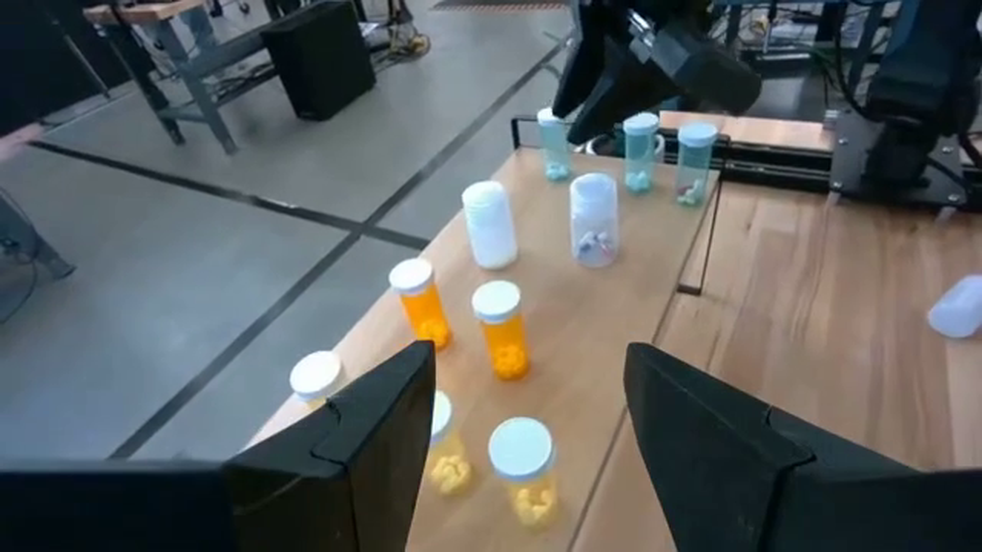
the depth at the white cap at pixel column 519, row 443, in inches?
8.0 in.

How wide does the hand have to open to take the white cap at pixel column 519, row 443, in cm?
Close to 2.6 cm.

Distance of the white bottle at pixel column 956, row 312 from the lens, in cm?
Somewhere near 42.9 cm.

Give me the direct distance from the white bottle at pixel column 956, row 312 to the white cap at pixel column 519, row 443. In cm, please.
Roughly 45.5 cm in a straight line.

